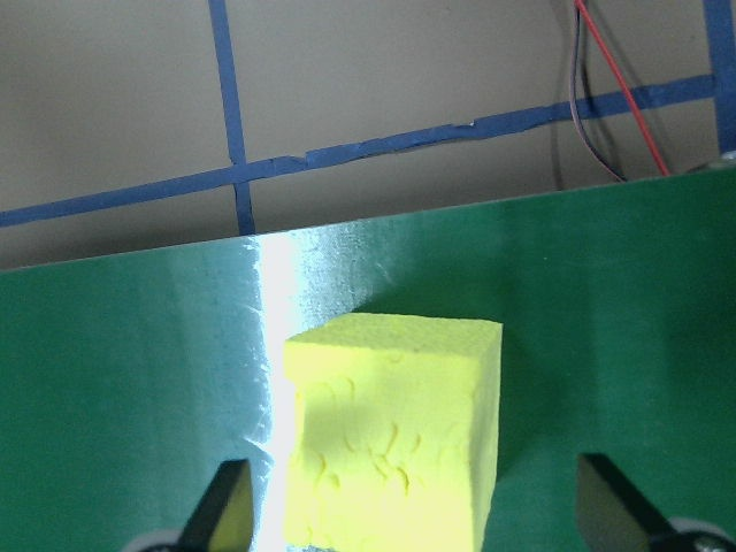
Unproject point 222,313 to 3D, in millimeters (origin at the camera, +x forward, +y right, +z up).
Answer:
(221, -62, -16)

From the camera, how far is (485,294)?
0.191m

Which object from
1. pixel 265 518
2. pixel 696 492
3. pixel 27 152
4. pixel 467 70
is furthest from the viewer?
pixel 27 152

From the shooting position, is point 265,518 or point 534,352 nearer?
point 534,352

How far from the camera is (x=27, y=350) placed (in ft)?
0.829

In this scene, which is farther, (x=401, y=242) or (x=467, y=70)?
(x=467, y=70)

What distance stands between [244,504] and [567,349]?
0.116m

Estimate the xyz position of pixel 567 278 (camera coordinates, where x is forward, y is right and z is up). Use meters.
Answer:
(0.183, 0.067, -0.001)

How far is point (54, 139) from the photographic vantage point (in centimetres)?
33.0

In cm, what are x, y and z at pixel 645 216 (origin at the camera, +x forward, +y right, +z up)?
(17.4, 9.0, 1.9)

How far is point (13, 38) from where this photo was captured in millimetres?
333

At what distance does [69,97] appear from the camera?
32.4 cm

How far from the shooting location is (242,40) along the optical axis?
28.6 centimetres

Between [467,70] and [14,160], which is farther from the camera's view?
[14,160]

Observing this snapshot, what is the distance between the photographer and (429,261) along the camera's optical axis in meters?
0.196

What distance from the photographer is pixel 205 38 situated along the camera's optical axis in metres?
0.293

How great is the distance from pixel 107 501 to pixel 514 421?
0.626 feet

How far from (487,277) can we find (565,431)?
0.061 meters

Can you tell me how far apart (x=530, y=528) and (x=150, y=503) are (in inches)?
6.47

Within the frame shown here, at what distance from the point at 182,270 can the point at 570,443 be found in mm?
167

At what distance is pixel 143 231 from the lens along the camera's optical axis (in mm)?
315

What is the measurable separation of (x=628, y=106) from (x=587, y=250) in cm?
9.3

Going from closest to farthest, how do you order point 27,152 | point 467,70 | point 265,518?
point 265,518 < point 467,70 < point 27,152
